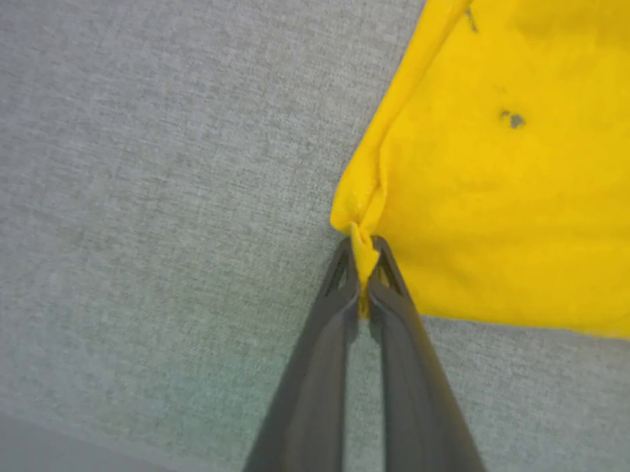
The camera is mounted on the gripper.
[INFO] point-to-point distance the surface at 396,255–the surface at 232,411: 0.068 metres
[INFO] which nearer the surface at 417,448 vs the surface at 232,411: The surface at 417,448
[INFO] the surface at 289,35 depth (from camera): 0.101 metres
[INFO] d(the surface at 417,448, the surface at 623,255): 0.097 metres
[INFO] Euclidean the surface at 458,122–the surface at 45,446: 0.163 metres
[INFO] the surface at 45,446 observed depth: 0.104 metres
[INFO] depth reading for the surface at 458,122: 0.096 metres
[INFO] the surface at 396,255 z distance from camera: 0.097 metres
